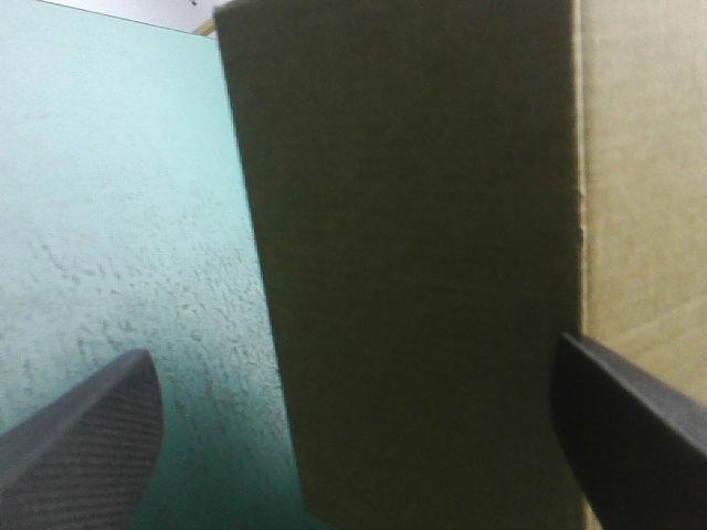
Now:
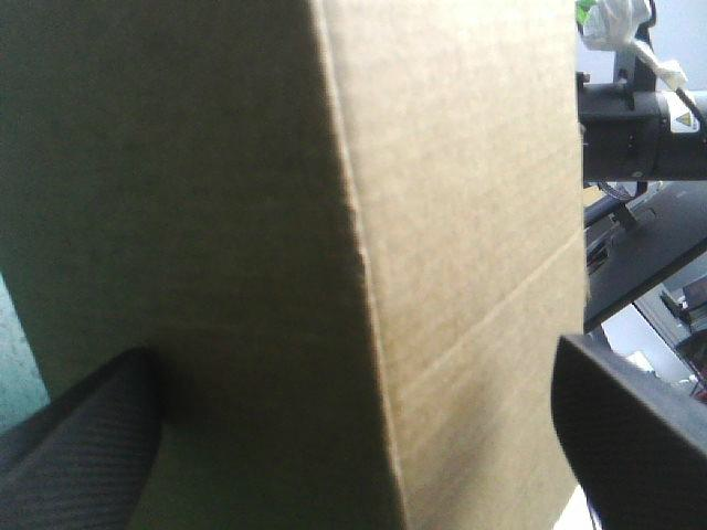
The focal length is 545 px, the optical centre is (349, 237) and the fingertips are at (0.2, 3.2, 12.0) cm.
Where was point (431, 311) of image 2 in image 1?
[634, 287]
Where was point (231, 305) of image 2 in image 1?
[459, 266]
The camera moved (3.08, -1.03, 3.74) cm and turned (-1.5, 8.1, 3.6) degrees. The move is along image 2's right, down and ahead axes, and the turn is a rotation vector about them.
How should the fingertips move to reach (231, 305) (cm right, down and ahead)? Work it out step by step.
Same point in image 1: (459, 266)
Lens distortion: small
Corrected for the turn = (459, 266) rotated by (1.5, -8.1, -3.6) degrees = (382, 247)
Shift in x = 382 - 231 = 151 px
Pixels from centre = 382 - 349 = 33 px
Depth = (focal length * move right - pixels from centre * move ahead) / shift = (545 * 3.08 - 33 * 3.74) / 151 = (1678.6 - 123.42) / 151 = 1555.18 / 151 = 10.3 cm
Right of the camera = (x - centre x) * depth / focal length = (231 - 349) * 10.3 / 545 = -2.2 cm
Down from the camera = (y - centre y) * depth / focal length = (305 - 237) * 10.3 / 545 = 1.3 cm
Offset = (right, down, depth) - fingertips = (-2.2, 1.3, 10.3) - (0.2, 3.2, 12.0) = (-2.4, -1.9, -1.7) cm
Between the fingers? no
